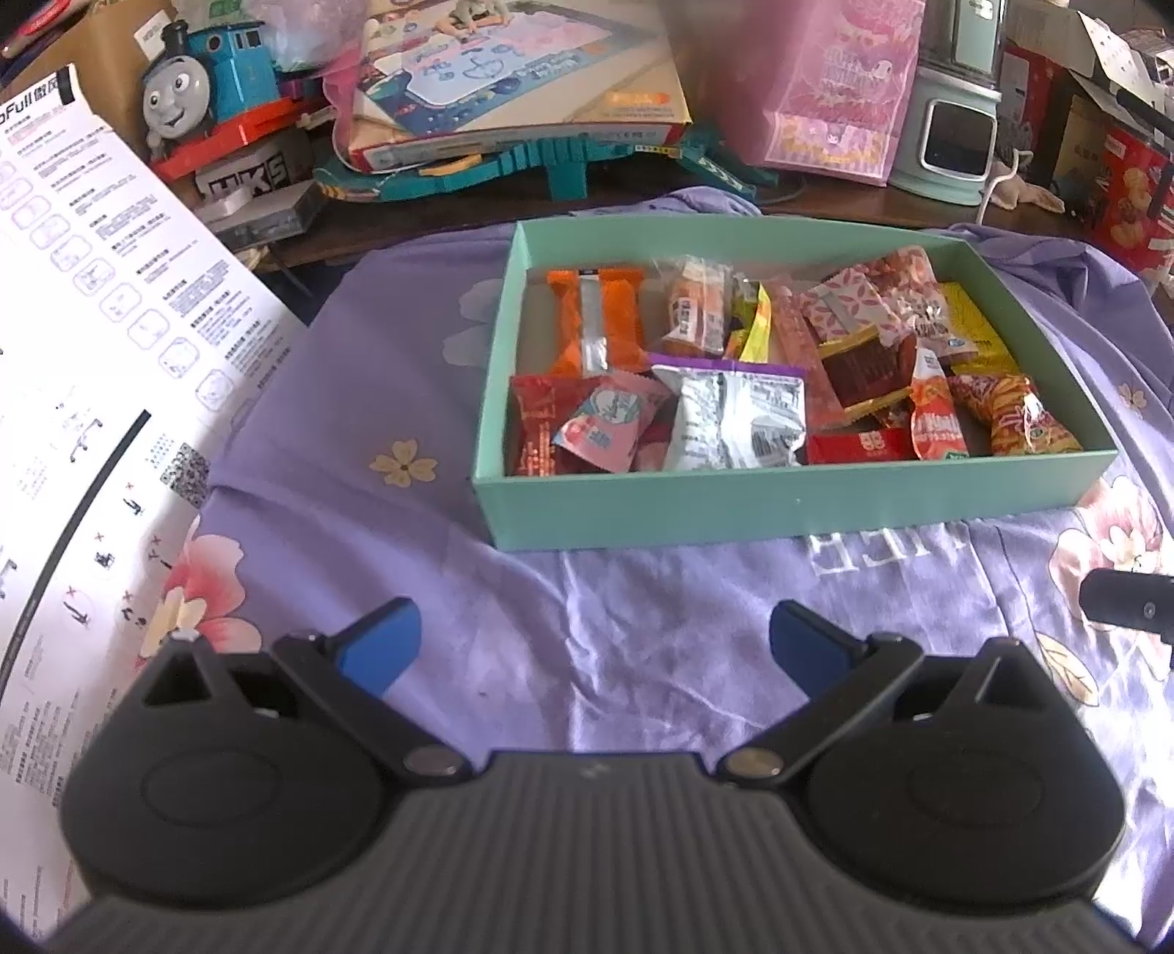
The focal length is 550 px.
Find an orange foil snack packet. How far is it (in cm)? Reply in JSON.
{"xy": [601, 336], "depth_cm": 32.9}
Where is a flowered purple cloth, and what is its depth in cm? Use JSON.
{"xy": [340, 488], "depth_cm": 28.9}
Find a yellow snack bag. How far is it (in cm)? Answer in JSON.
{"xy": [992, 359], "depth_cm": 31.6}
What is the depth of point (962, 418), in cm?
30.4
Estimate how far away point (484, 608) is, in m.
0.247
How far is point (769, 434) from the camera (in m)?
0.279
